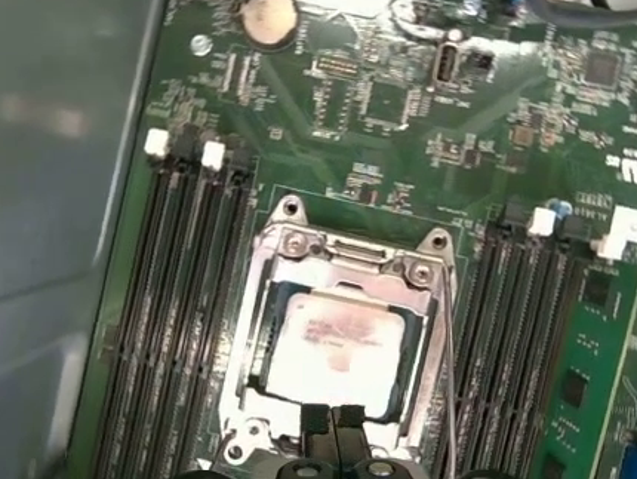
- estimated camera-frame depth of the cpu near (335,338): 0.21 m.
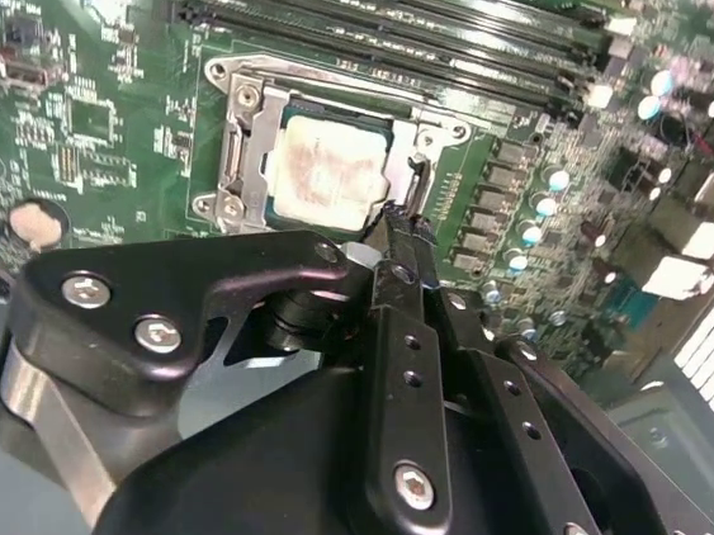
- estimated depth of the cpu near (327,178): 0.20 m.
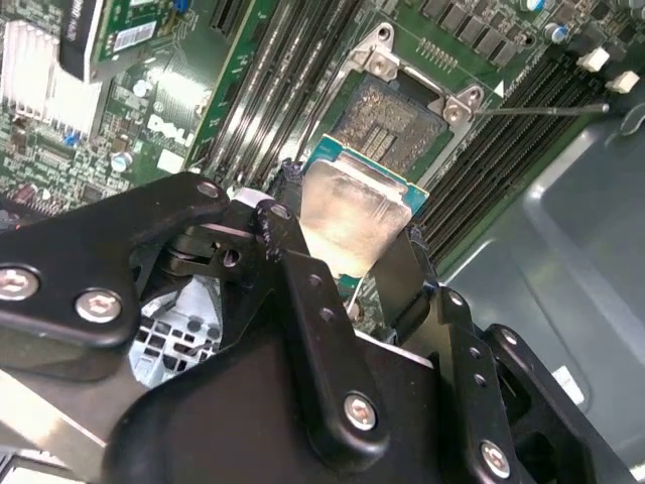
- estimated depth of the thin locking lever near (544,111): 0.16 m.
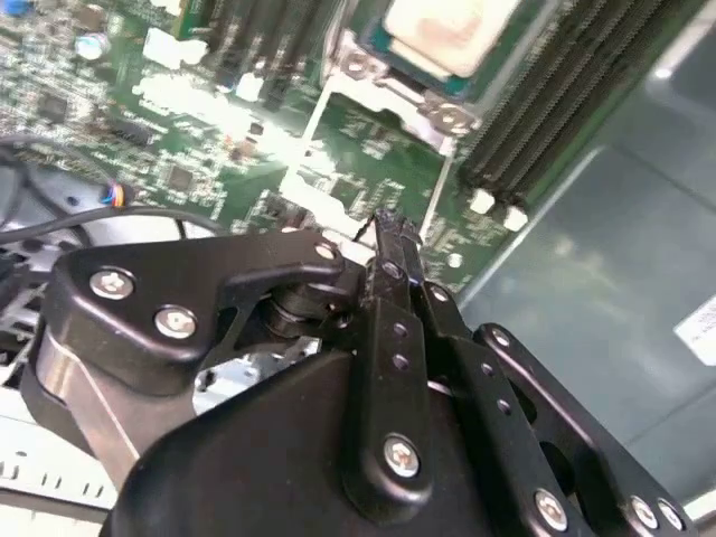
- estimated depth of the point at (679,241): 0.15 m.
